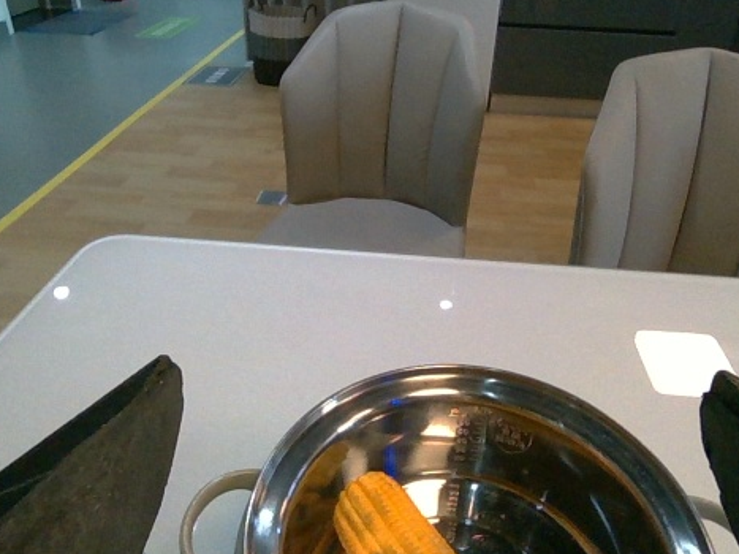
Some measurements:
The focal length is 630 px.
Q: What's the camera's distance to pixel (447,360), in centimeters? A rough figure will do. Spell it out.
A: sixty-six centimetres
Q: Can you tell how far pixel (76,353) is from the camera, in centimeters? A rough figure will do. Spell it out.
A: sixty-six centimetres
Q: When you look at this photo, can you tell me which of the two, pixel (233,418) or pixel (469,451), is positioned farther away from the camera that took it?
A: pixel (233,418)
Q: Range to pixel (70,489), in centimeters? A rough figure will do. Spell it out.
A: seven centimetres
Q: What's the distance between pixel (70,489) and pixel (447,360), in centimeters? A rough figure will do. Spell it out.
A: sixty centimetres
